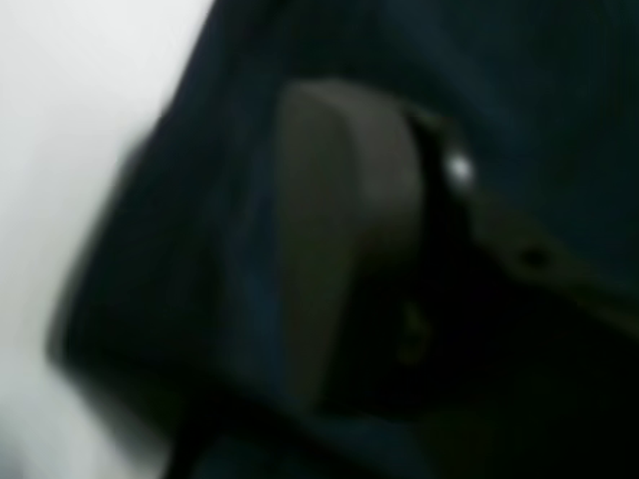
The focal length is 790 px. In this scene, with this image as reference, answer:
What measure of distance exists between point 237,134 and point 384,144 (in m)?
0.100

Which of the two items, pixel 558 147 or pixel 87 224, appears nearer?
pixel 87 224

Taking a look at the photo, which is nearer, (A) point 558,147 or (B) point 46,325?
(B) point 46,325

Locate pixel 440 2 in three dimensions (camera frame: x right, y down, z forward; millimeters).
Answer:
(31, -63, 216)

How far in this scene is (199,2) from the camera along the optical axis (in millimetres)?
186

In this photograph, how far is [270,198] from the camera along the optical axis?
18.8 centimetres

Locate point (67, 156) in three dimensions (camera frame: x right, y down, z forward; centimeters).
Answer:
(-5.7, -1.9, 17.1)

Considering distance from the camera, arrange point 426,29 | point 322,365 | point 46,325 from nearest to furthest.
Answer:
point 322,365 < point 46,325 < point 426,29

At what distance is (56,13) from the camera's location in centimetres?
17.0

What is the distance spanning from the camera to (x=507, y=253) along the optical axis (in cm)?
8.4

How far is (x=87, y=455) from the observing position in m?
0.173

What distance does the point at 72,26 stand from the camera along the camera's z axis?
0.563 ft

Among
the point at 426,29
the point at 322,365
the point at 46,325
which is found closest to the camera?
the point at 322,365

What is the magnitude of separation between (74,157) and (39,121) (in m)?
0.011

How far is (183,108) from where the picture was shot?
0.597 feet

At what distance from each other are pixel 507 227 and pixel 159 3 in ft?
0.402

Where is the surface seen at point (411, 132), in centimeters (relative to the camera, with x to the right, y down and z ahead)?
(1.0, -1.2, 9.3)

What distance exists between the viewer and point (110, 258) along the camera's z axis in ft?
0.565

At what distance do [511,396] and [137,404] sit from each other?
0.372ft

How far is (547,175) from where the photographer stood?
22.6cm

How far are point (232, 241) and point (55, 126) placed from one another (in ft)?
0.160

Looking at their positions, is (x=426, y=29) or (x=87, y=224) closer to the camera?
(x=87, y=224)

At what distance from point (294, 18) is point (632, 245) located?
0.365ft
